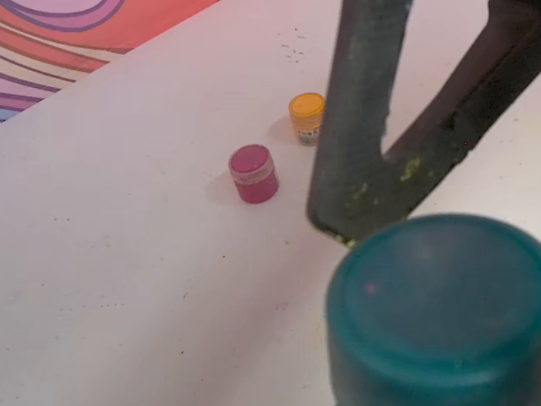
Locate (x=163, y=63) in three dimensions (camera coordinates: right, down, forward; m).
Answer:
(-0.111, -0.153, 0.643)

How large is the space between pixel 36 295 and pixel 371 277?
0.418m

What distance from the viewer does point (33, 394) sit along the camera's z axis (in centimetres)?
40.0

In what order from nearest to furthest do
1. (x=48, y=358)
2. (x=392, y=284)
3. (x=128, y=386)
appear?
(x=392, y=284) → (x=128, y=386) → (x=48, y=358)

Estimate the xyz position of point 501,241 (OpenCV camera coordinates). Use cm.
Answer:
(3.4, 0.6, 7.3)

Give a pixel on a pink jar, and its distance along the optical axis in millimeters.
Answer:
[251,174], 437 millimeters

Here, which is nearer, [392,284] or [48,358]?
[392,284]

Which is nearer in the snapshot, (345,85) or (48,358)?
(345,85)

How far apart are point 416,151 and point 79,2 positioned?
62.1cm

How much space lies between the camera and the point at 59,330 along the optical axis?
42.7 centimetres

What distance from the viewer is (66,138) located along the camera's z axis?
1.905ft

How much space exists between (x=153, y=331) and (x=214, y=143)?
0.585 ft

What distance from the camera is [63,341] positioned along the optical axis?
41.9 centimetres

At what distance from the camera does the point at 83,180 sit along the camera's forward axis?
531mm

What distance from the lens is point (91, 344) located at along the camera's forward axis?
16.20 inches

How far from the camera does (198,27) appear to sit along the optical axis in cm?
68.6

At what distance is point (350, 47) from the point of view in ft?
0.268

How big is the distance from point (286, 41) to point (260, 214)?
10.10 inches

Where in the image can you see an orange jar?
(308, 118)
